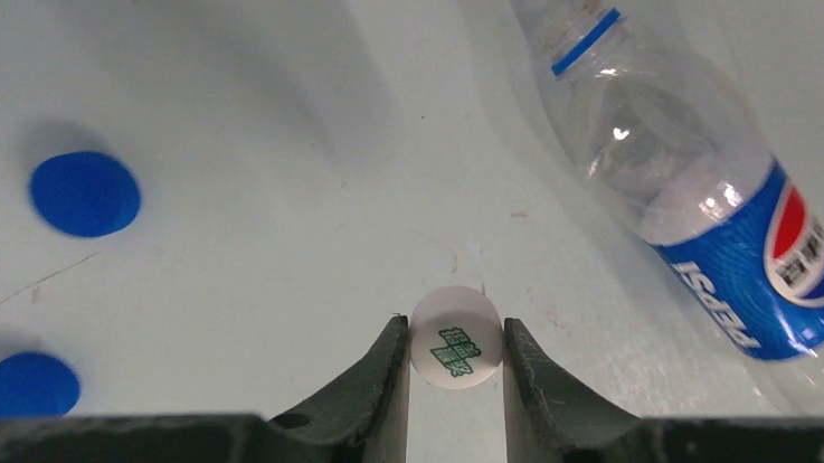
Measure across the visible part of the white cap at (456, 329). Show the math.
Physical size ~ 3.0 cm
Edges: (456, 286), (456, 388)
Size in pixels = 388 - 286 = 102 px
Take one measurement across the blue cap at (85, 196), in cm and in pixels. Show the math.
Physical size ~ 3.0 cm
Edges: (85, 152), (85, 236)
Size in pixels = 236 - 152 = 84 px
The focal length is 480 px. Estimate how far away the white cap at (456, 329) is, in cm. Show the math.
Depth = focal length * physical size / size in pixels = 480 * 3.0 / 102 = 14.1 cm
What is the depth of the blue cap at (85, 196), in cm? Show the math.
Depth = focal length * physical size / size in pixels = 480 * 3.0 / 84 = 17.1 cm
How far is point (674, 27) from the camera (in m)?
0.203
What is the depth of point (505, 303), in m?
0.225
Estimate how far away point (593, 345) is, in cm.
24.1
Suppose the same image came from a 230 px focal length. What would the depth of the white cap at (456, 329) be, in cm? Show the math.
Depth = focal length * physical size / size in pixels = 230 * 3.0 / 102 = 6.8 cm
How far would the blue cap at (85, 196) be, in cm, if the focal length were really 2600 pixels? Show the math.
Depth = focal length * physical size / size in pixels = 2600 * 3.0 / 84 = 92.9 cm
